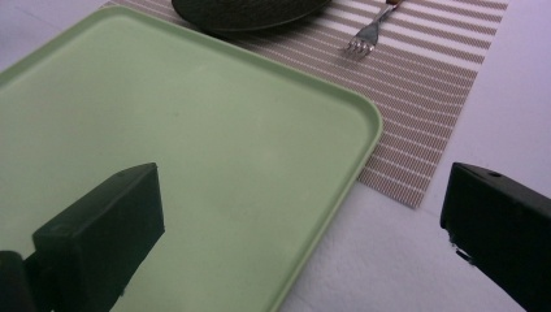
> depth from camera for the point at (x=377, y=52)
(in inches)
~10.8 inches
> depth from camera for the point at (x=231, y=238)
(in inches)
~7.5 inches
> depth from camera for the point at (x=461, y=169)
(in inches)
~3.3 inches
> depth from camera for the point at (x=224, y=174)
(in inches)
~8.6 inches
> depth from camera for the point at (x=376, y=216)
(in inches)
~7.5 inches
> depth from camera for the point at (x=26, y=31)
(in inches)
~14.5 inches
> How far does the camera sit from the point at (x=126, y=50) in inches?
~12.6 inches
